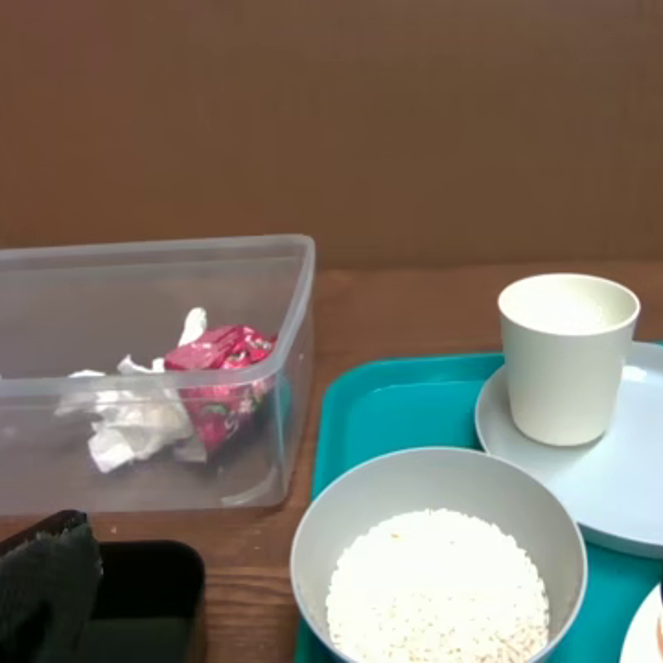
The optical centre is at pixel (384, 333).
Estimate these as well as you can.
Give me the signed offset of the white cup from the camera along each of the axes x right, y down, z forward, in centimetres. -> [11.2, -1.2, 36.2]
